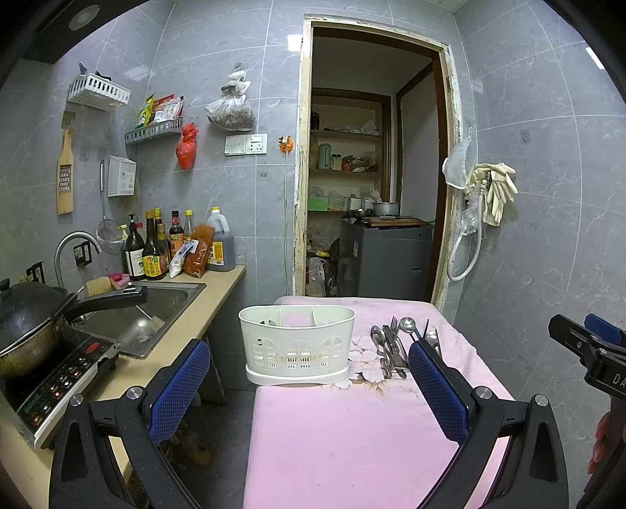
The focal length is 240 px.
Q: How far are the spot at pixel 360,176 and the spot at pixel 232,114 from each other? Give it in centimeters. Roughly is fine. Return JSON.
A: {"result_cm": 168}
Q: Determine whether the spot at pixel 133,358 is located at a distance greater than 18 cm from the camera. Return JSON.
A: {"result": true}
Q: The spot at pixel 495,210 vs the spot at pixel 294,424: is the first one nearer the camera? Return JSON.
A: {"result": false}
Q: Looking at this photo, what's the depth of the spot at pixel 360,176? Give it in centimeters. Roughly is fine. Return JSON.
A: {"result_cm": 216}
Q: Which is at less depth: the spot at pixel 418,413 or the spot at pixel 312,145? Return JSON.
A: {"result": "spot at pixel 418,413"}
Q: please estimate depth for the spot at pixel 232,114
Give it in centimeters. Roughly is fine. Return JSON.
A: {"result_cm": 71}
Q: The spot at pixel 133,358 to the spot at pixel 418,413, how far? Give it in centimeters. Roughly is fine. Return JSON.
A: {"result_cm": 54}
